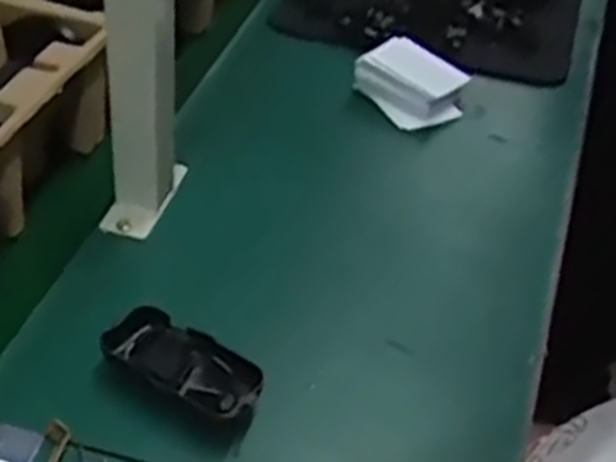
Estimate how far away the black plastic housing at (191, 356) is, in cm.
62.4
